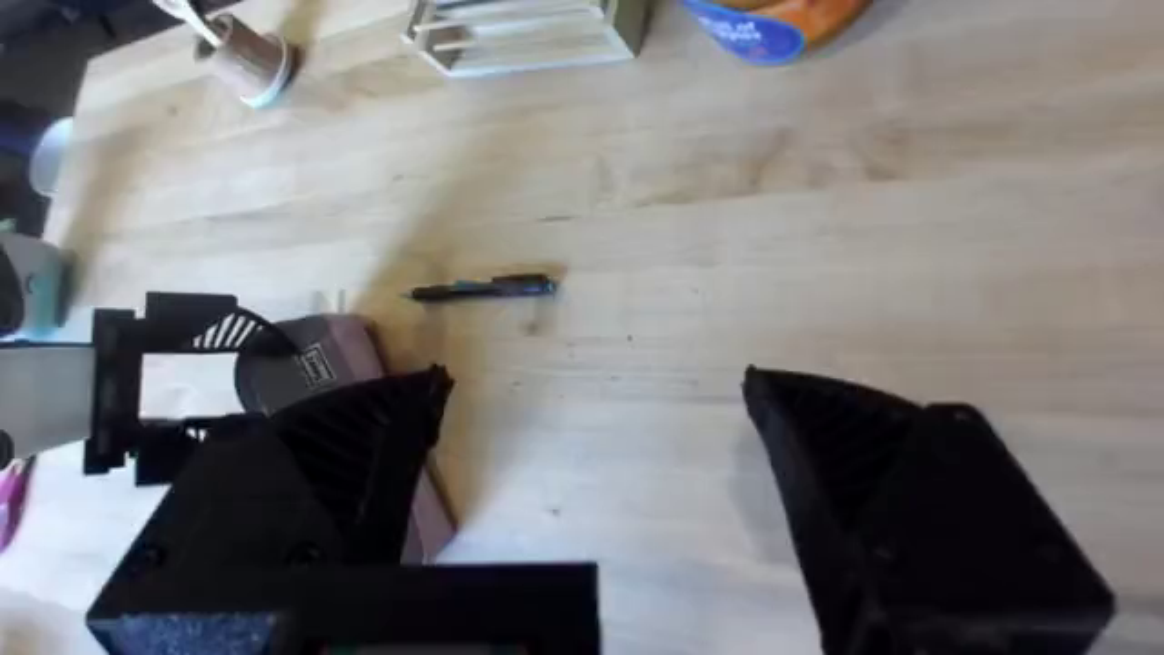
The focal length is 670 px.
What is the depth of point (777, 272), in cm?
41.2
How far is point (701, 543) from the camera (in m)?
0.399
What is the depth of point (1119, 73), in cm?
35.6
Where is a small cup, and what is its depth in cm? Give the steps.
Pixel: (251, 60)
Edge pixels: (227, 84), (262, 35)
Span in the image = sqrt((262 - 227)^2 + (84 - 35)^2) = 60 px
Actual span: about 6.1 cm
Distance from the camera = focal length * actual span / span in the image = 670 * 6.1 / 60 = 68.1 cm
